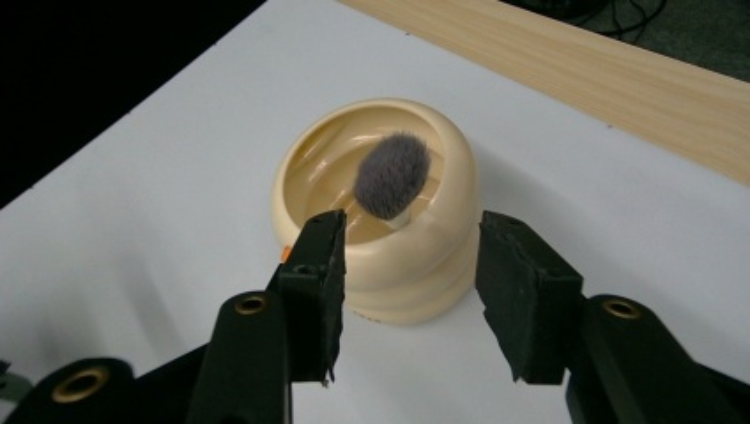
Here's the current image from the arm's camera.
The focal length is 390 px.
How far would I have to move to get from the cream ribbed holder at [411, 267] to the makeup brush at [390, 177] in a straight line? Going straight from the cream ribbed holder to the makeup brush covers 6.1 cm.
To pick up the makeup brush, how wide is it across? The makeup brush measures 2.7 cm across.
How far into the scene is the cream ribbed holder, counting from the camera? In camera coordinates, the cream ribbed holder has a depth of 16.3 cm.
